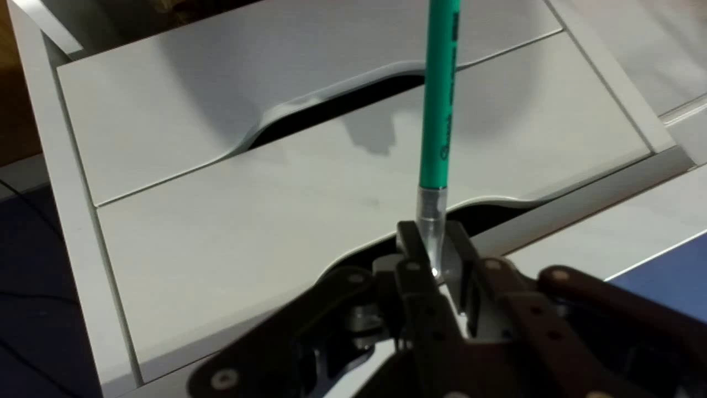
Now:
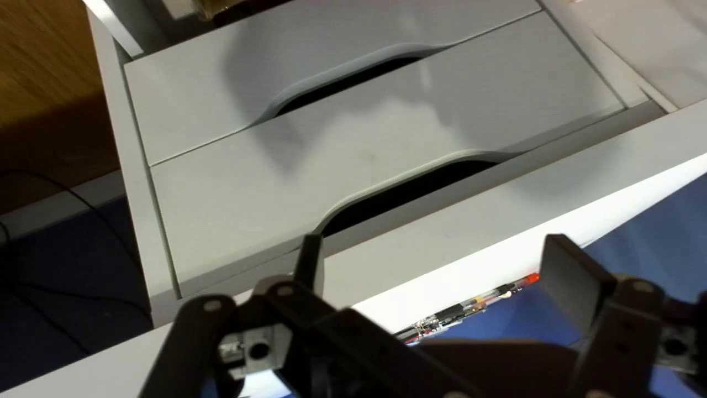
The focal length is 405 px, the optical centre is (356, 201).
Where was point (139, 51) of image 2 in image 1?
[77, 47]
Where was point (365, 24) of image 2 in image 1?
[363, 32]
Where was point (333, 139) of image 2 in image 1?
[328, 178]
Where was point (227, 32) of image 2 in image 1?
[191, 33]
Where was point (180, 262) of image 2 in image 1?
[140, 337]
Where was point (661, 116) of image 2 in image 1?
[688, 170]
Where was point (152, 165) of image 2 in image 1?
[99, 204]
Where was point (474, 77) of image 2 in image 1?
[489, 107]
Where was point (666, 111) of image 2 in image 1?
[693, 163]
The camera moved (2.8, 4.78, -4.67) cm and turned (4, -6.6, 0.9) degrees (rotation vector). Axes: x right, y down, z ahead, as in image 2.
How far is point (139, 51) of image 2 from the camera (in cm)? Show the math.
Same point in image 1: (77, 47)
Lens distortion: small
With the camera's turn undone = (77, 47) rotated by (-4, 6.6, -0.9) degrees = (144, 91)
Shift in y = 91 - 51 = 40 px
Pixels from centre = 91 - 201 = -110 px
Depth = (focal length · move down - pixels from centre · move ahead) / shift = (405 · 4.78 - (-110) · (-4.67)) / 40 = (1935.9 - 513.7) / 40 = 1422.2 / 40 = 35.6 cm
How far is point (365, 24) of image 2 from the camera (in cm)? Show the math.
Same point in image 1: (363, 32)
Lens distortion: small
With the camera's turn undone = (363, 32) rotated by (-4, 6.6, -0.9) degrees = (407, 63)
Shift in x = 407 - 365 = 42 px
Pixels from centre = 407 - 356 = 51 px
Depth = (focal length · move right - pixels from centre · move ahead) / shift = (405 · 2.8 - 51 · (-4.67)) / 42 = (1134 - (-238.17)) / 42 = 1372.17 / 42 = 32.7 cm
